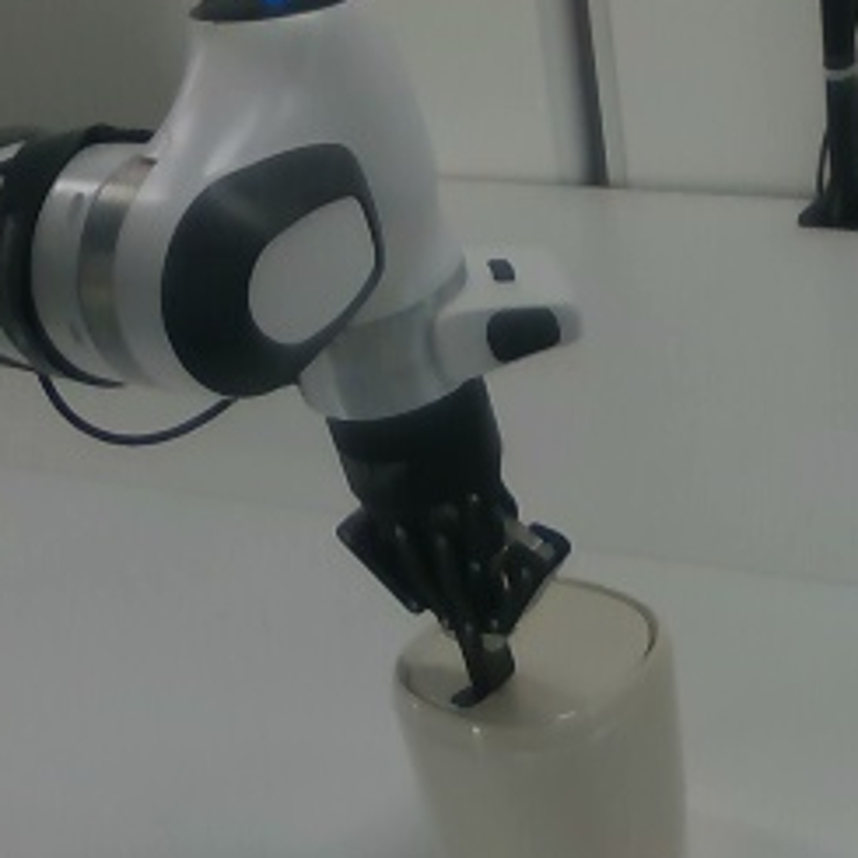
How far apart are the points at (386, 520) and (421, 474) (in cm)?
7.0
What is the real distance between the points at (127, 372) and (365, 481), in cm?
14.8
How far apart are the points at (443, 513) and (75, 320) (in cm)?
21.7
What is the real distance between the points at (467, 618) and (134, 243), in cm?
28.8
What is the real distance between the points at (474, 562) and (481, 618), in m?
0.037
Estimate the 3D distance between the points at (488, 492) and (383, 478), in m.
0.050
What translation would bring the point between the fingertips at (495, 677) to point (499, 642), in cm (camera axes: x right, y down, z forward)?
0.2, -1.7, -2.3
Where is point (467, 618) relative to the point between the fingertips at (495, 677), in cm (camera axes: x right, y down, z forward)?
-1.3, -2.9, -4.1
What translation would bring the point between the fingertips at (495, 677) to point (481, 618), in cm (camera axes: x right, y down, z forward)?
-0.6, -2.9, -4.3
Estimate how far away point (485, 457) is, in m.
0.963
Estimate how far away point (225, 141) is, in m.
0.812
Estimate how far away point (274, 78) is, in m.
0.824
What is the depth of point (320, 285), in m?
0.829
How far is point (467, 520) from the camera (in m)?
0.978
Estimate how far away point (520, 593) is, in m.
0.989
